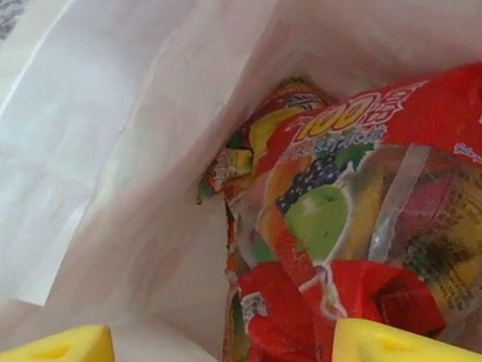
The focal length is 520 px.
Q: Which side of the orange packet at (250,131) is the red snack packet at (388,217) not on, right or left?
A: Left
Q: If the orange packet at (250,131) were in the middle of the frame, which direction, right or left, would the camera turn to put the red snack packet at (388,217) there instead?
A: Right
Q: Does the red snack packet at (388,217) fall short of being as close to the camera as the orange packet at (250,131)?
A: No
